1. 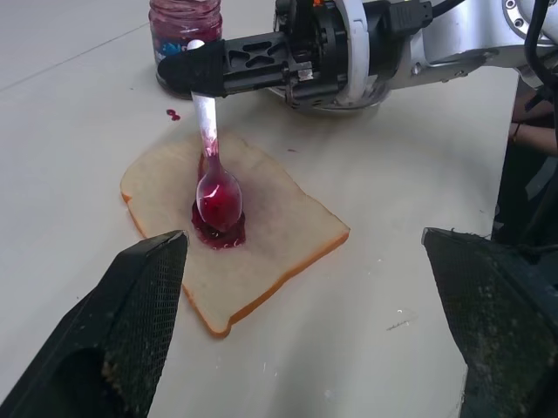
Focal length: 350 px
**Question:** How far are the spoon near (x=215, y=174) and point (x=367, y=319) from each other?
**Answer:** About 12.2 cm

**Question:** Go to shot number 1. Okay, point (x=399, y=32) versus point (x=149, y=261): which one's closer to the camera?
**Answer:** Point (x=149, y=261)

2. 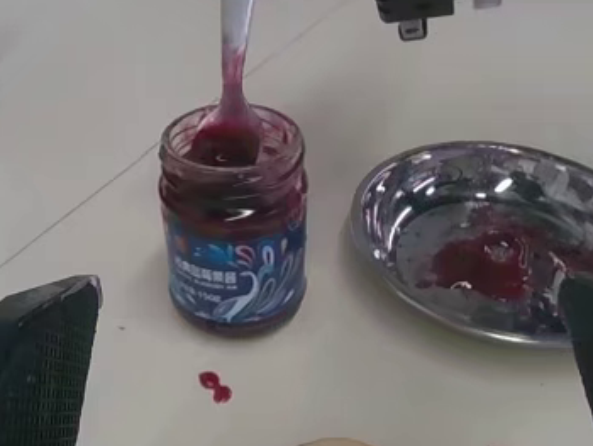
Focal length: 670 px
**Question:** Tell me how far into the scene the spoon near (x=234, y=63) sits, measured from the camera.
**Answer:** About 25.3 cm

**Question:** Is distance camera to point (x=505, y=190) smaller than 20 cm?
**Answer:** Nope

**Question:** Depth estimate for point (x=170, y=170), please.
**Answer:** About 23.2 cm

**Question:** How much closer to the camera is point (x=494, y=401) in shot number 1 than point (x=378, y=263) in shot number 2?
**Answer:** 20.6 cm

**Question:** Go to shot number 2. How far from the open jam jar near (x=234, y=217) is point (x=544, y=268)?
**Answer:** About 15.5 cm

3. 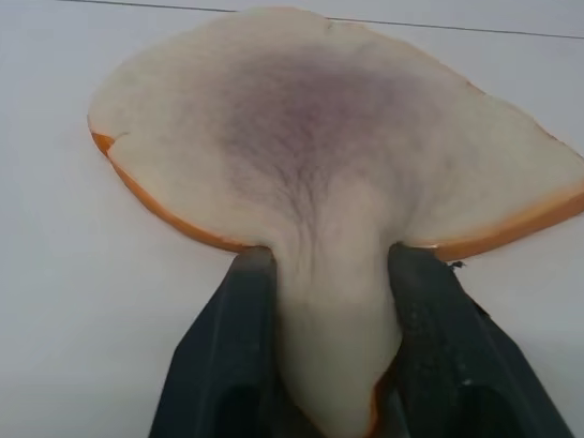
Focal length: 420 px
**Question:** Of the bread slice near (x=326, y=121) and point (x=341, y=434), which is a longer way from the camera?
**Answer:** The bread slice near (x=326, y=121)

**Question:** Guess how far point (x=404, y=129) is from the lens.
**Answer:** About 11.0 cm

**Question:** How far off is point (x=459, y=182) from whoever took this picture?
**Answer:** About 10.0 cm

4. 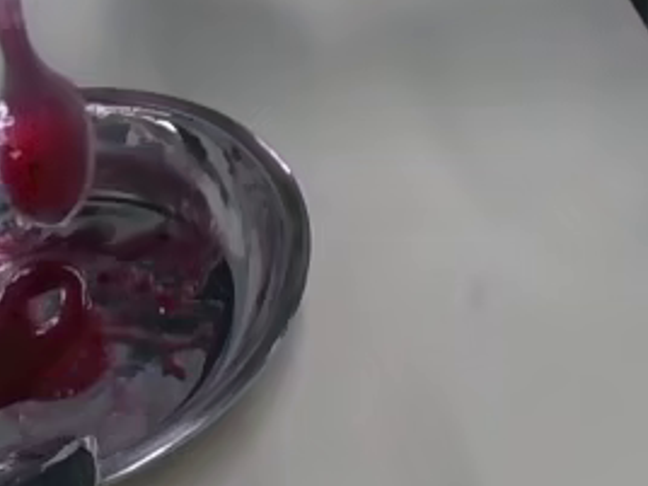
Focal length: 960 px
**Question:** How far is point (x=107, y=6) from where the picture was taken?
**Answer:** About 35.6 cm

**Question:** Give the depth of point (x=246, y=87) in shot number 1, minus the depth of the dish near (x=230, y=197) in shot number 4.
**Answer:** -5.1 cm

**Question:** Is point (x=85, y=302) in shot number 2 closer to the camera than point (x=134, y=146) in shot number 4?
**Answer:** Yep

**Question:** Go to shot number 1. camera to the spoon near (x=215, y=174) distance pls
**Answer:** About 20.0 cm

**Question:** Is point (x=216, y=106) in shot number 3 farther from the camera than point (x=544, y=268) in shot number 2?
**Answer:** Nope

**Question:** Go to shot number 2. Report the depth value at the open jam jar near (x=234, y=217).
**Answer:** About 23.2 cm

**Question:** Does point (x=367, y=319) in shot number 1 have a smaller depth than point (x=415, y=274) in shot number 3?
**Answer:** Nope

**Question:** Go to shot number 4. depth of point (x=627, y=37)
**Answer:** About 32.0 cm

